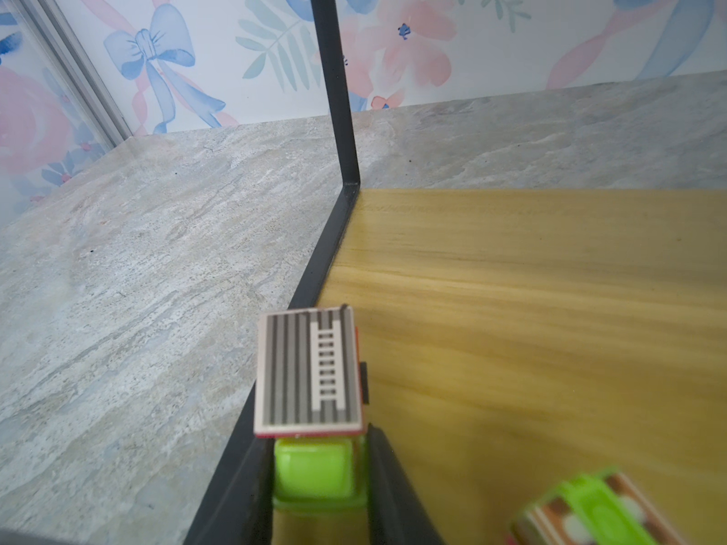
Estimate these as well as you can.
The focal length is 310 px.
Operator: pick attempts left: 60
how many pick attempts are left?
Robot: There are 60 pick attempts left.
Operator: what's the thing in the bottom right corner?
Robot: It's a small block-like object with bright green and brown parts and whitish spots.
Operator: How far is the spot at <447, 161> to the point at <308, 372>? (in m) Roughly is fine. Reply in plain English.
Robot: distance from the spot at <447, 161> to the point at <308, 372> is roughly 0.22 m
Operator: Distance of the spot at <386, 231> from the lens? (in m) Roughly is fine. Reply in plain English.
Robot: The range from the camera to the spot at <386, 231> is 0.19 m.
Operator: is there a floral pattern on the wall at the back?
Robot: Yes, the back wall has a floral pattern.
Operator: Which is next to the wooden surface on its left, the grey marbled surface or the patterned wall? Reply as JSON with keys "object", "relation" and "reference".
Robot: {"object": "grey marbled surface", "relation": "next to", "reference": "wooden surface"}
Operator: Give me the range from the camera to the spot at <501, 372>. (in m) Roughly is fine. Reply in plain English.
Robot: In camera coordinates, the spot at <501, 372> has a depth of 0.12 m.
